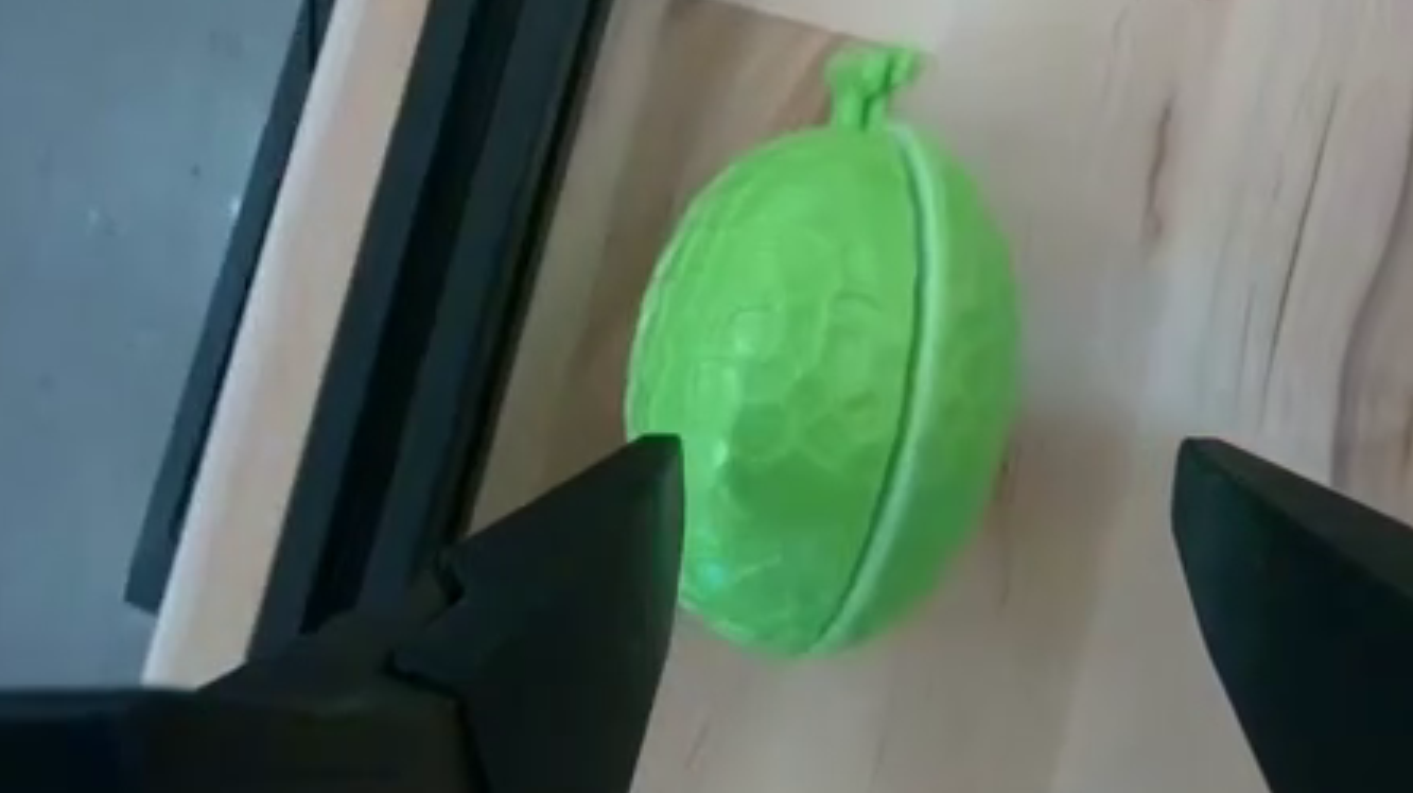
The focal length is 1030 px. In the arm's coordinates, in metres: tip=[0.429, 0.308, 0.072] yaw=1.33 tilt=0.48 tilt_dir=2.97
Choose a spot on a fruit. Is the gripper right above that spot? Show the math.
Fruit: pixel (825, 434)
Spot straight below the gripper: (930, 476)
Offset right in the picture ≈ -0.012 m
Offset up in the picture ≈ 0.004 m
Picture right, in the arm's axes = (cos(yaw), sin(yaw)) = (cos(1.33), sin(1.33)) = (0.238, 0.971)
Picture up, in the arm's axes = (-sin(yaw), cos(yaw)) = (-0.971, 0.238)
Move = offset right · picture right + offset up · picture up = -0.012 · (0.238, 0.971) + 0.004 · (-0.971, 0.238) = (-0.007, -0.011) m
New position = tip + move = (0.429, 0.308) + (-0.007, -0.011) = (0.422, 0.297) m
Length of the move = √((-0.007)² + (-0.011)²) = 0.013 m
Lined up (within 0.02 m)? 0.013 < 0.02, so yes
